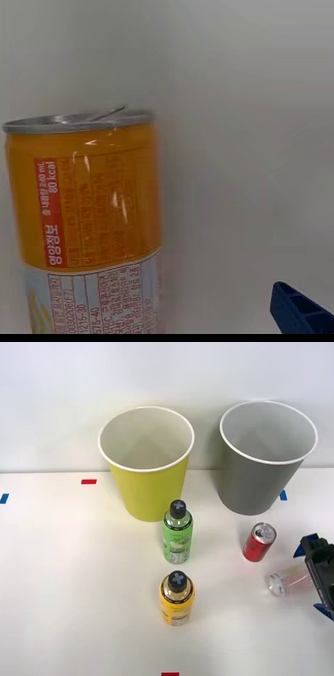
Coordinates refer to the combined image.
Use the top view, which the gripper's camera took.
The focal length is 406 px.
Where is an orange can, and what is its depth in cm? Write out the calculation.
Pixel: (92, 295)
Opposite edges: (28, 303), (159, 290)
Span in pixels = sqrt((159 - 28)**2 + (303 - 290)**2) = 132 px
Physical span ~ 4.5 cm
Depth = focal length * physical span / span in pixels = 406 * 4.5 / 132 = 13.8 cm
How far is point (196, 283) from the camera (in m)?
0.17
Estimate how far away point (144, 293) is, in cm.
13.4
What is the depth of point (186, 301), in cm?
17.3
